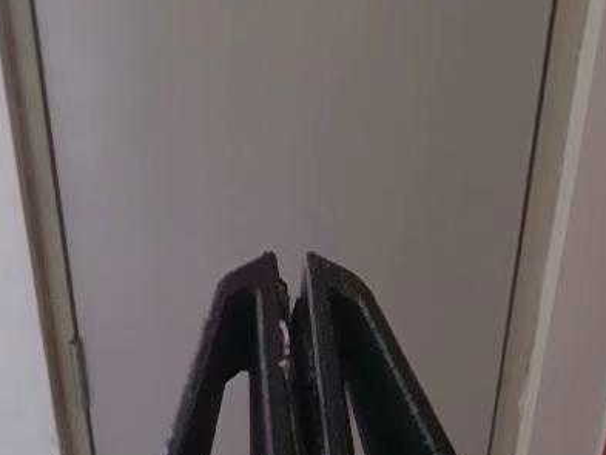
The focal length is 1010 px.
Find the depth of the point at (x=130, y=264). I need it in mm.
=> 1155 millimetres
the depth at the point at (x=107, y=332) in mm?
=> 1200 millimetres
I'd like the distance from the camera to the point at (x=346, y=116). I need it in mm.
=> 1072 millimetres
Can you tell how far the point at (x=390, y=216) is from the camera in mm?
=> 1127 millimetres
